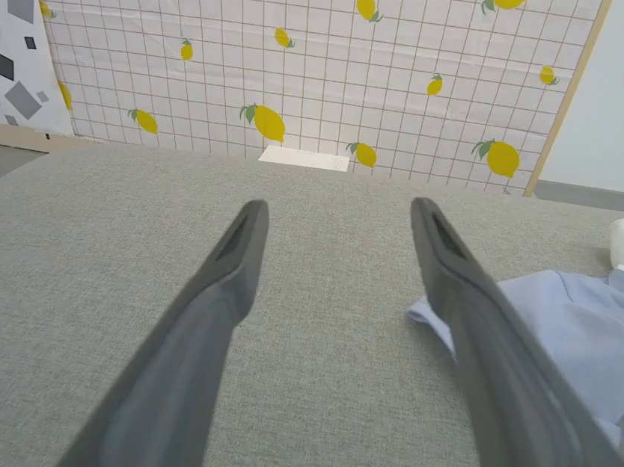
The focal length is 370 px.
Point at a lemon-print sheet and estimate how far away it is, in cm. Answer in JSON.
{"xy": [246, 39], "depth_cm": 81.1}
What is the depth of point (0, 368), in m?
0.18
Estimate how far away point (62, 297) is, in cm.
22.6
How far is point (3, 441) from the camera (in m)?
0.16
